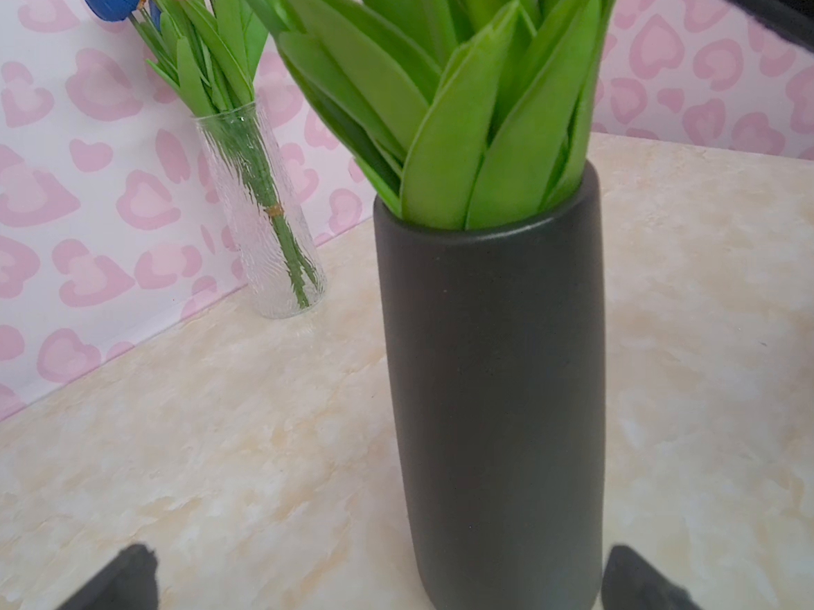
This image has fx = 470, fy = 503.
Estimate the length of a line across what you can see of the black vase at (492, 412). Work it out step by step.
Real span ≈ 7.4 cm
Edges: (395, 421), (604, 402)
Span in the image = √((604 − 395)² + (421 − 402)²) = 210 px
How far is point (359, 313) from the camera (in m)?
0.479
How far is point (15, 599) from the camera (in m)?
0.311
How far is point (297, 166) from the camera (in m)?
0.600
